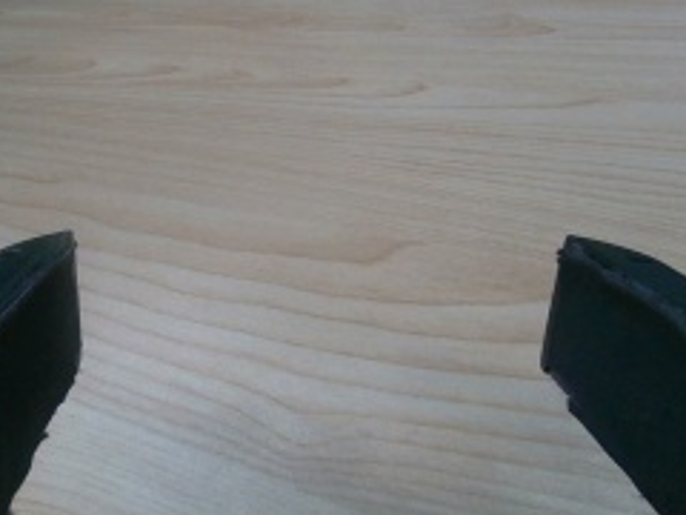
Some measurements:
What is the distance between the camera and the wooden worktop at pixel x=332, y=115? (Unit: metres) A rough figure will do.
0.25 metres

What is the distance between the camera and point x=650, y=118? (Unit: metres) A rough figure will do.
0.24 metres

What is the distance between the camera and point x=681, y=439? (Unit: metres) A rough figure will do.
0.08 metres

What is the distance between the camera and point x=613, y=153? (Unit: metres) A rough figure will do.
0.23 metres

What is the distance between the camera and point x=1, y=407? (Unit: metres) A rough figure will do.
0.07 metres

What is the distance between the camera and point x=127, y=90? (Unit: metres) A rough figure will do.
0.28 metres

